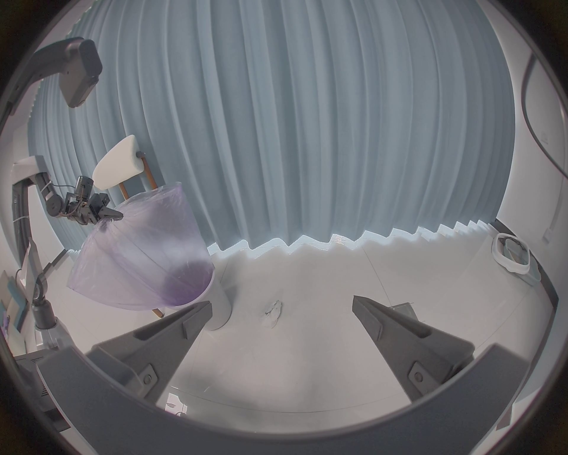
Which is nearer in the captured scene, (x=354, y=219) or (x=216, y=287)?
(x=216, y=287)

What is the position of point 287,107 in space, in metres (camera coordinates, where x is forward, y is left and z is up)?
(0.522, -0.017, 0.481)

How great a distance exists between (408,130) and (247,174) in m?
0.81

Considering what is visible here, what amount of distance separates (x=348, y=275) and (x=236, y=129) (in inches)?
32.89

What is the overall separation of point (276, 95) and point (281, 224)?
62.7 centimetres

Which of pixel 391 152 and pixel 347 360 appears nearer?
pixel 347 360

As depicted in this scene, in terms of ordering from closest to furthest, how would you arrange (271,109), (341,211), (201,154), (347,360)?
(347,360) < (271,109) < (201,154) < (341,211)

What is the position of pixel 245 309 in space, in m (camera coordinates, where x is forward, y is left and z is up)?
(0.605, 0.163, -0.350)

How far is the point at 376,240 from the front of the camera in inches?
34.14

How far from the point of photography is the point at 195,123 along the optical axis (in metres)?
0.55

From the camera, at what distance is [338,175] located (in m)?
0.69

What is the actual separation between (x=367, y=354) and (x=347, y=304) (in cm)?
21.4

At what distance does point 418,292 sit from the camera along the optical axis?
1.745 ft

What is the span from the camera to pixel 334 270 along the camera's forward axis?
2.416 feet

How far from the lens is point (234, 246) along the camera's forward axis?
1.00 m

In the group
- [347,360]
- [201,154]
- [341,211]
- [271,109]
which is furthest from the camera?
[341,211]

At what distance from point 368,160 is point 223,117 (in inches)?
25.89

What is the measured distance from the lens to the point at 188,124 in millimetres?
531

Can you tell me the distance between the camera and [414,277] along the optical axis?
59.8 centimetres

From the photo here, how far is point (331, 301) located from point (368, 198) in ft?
1.79

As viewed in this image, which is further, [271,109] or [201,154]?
[201,154]

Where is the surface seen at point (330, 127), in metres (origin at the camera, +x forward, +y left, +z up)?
(0.535, -0.186, 0.403)

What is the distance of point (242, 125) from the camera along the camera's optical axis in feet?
1.89
